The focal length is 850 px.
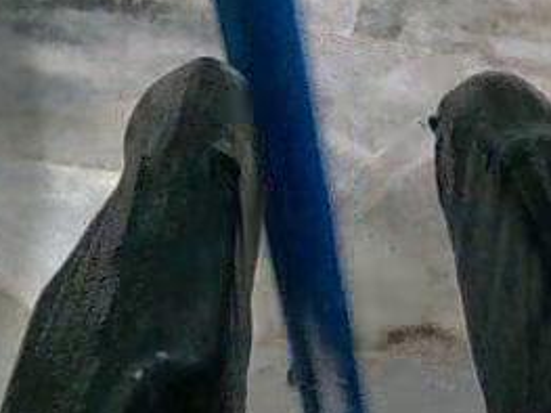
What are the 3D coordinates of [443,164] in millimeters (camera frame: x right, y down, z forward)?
(19, -5, 94)

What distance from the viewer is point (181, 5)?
760mm

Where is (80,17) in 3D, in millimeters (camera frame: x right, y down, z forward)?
(-172, -166, 733)

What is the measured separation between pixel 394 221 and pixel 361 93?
0.13 meters

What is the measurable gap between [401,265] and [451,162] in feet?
2.56

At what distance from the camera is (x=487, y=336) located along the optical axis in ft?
0.28

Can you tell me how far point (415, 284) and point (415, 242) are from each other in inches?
1.65

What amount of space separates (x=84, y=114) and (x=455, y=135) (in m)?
0.69

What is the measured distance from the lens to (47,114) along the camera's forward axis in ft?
2.41

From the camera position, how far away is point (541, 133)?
0.08 metres

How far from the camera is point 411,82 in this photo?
847 millimetres

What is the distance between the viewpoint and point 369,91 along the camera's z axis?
833 mm

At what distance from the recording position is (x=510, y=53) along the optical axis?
0.88 m

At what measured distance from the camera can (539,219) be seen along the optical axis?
7.1 centimetres

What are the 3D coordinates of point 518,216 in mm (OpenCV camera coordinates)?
(21, 1, 74)

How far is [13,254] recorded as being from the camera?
74.5 cm
